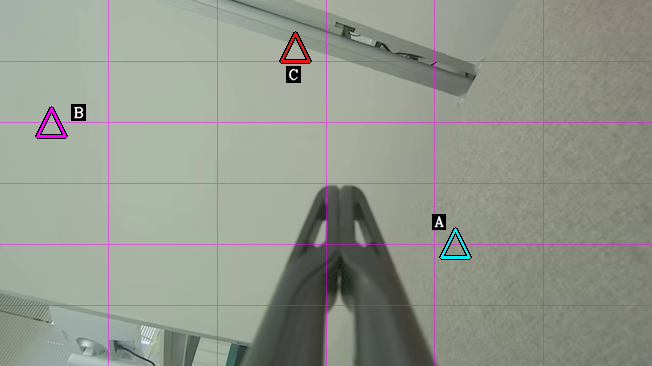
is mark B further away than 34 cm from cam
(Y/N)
Y.
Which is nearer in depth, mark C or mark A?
Mark A.
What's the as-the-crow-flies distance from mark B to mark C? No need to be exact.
54 cm.
